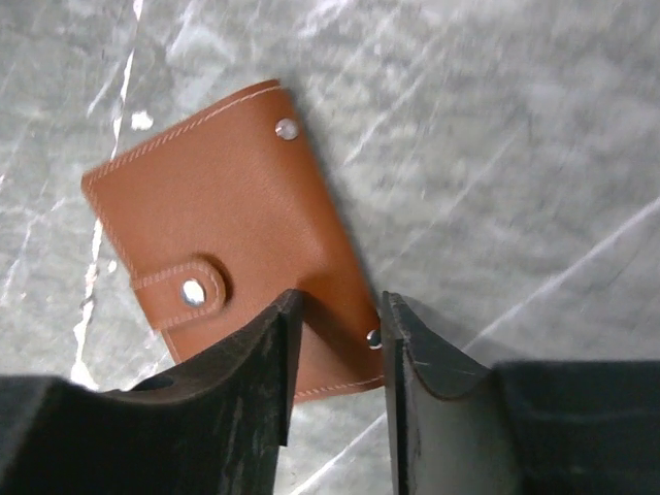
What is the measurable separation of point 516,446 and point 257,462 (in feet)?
0.194

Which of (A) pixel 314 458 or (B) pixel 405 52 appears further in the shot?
(A) pixel 314 458

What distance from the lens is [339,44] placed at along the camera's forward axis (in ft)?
0.452

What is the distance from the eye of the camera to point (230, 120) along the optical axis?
0.139m

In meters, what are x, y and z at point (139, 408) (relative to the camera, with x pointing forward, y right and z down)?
(0.045, -0.018, 0.016)

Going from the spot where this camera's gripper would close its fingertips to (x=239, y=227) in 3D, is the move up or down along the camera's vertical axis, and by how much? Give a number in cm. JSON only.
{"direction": "up", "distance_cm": 2.5}

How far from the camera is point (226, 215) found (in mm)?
150

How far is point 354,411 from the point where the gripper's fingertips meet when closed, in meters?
0.050

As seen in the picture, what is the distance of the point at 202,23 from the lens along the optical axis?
0.149 meters

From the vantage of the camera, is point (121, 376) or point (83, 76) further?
point (121, 376)

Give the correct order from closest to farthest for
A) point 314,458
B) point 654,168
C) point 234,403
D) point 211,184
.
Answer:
point 234,403 < point 654,168 < point 211,184 < point 314,458

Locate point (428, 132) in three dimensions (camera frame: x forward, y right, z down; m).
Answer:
(0.137, 0.031, -0.036)

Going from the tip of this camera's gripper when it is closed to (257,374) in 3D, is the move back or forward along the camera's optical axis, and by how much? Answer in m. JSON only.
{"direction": "back", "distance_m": 0.069}

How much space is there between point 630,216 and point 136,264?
0.538ft

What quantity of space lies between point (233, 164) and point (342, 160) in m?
0.035

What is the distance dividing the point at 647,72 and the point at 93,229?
0.648 ft

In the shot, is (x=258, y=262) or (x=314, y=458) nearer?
(x=258, y=262)

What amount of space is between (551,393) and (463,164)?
0.373 feet

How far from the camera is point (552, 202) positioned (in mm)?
131

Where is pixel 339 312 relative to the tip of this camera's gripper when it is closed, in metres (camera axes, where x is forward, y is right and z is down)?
(0.001, -0.001, 0.004)

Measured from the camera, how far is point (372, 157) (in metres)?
0.144

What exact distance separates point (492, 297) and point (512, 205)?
0.031m

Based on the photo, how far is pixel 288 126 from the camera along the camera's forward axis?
140 millimetres

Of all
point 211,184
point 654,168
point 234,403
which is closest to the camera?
point 234,403

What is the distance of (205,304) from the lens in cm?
16.0

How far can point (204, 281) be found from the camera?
15.6 cm

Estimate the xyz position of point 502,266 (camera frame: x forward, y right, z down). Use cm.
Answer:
(14.0, 5.6, 0.6)
